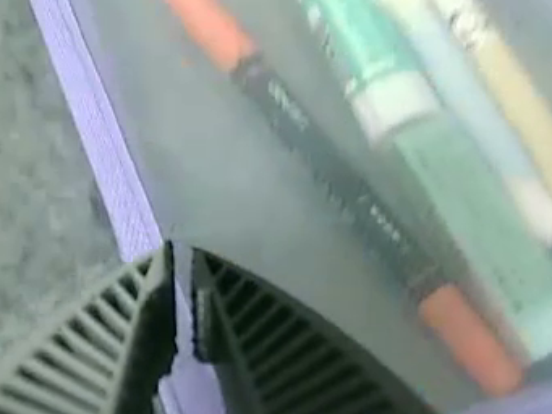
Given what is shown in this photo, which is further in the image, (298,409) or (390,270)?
(390,270)

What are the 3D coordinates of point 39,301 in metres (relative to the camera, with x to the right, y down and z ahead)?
(-0.058, 0.023, 0.180)

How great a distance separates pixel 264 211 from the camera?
0.188 meters

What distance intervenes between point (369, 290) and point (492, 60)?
2.73 inches

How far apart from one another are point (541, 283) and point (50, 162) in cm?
12.7

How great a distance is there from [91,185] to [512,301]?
0.108m

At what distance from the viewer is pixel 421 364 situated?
0.174m

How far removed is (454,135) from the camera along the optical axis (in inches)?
7.15

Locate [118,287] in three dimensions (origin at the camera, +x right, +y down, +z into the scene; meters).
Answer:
(-0.025, 0.013, 0.117)

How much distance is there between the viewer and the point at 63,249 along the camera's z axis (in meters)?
0.185

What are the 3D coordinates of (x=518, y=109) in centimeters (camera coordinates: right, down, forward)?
(6.2, -2.5, 19.1)

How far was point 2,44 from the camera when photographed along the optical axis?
0.683ft

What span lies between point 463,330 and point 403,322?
14 mm

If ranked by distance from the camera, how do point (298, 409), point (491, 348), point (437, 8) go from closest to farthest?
1. point (298, 409)
2. point (491, 348)
3. point (437, 8)

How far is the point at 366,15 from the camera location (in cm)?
19.1

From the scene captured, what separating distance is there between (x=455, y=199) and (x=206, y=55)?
75 mm

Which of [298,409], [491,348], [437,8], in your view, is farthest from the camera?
[437,8]

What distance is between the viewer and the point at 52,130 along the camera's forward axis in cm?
19.8

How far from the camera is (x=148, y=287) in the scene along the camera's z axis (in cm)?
11.7

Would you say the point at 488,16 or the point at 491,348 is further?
the point at 488,16

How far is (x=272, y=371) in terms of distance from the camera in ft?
0.334

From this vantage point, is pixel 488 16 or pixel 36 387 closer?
pixel 36 387

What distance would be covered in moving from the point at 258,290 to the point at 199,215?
70 mm
